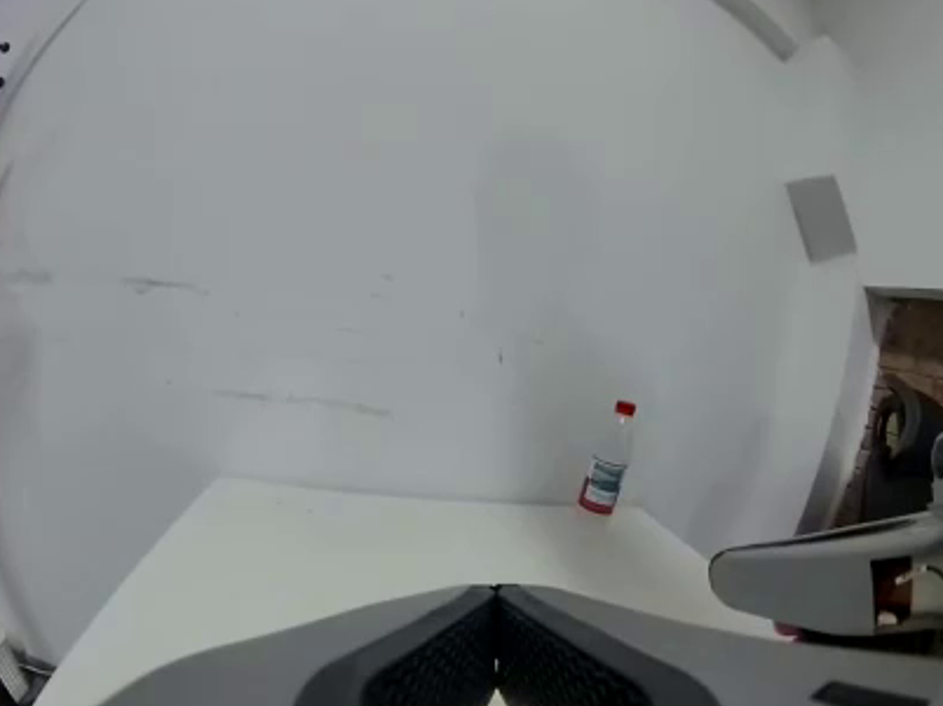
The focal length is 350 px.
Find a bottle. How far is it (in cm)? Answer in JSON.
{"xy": [615, 451], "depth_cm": 56.5}
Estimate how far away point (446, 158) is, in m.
0.50
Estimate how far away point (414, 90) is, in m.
0.46
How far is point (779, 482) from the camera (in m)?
0.90
